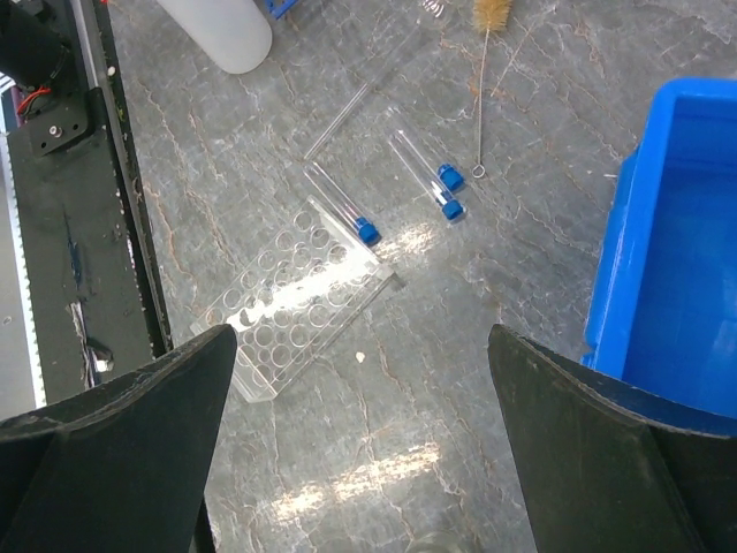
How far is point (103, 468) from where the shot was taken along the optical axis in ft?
0.25

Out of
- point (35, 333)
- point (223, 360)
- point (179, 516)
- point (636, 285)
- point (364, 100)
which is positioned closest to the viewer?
point (179, 516)

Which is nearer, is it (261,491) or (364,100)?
(261,491)

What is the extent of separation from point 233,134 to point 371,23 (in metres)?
0.15

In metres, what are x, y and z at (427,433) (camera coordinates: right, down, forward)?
(0.041, 0.105, 0.303)

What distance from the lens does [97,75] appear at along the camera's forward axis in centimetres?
45.0

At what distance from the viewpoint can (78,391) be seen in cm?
38.2

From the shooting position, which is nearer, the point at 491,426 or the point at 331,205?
the point at 491,426

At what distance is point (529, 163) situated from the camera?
31.6 cm

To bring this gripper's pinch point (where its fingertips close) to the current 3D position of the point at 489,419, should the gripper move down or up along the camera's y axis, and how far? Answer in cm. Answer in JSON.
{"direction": "down", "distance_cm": 7.3}

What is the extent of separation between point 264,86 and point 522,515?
38.2cm

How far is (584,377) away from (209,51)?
1.288 ft

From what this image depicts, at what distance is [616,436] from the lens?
0.07 m

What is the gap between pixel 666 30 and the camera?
30.7 centimetres

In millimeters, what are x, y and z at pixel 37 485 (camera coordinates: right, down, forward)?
(-45, 28, 61)

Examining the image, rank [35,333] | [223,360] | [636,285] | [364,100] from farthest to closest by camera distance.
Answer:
[35,333]
[364,100]
[636,285]
[223,360]

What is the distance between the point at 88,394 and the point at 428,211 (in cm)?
26.9

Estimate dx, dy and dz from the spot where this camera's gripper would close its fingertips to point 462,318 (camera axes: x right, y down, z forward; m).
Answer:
(0.068, 0.007, 0.161)

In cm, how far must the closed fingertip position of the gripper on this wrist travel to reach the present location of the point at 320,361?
19.1

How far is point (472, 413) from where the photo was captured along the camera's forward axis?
0.977ft

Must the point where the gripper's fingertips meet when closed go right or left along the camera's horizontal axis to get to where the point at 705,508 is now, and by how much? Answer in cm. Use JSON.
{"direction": "right", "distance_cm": 4.6}

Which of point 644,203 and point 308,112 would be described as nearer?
point 644,203

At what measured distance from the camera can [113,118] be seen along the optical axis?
43.5cm

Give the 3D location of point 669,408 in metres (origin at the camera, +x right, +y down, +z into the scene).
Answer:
(0.055, 0.024, 0.082)

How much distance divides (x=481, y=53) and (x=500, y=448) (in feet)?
0.94

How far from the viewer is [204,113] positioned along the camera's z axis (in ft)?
1.32

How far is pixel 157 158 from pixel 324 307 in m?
0.22
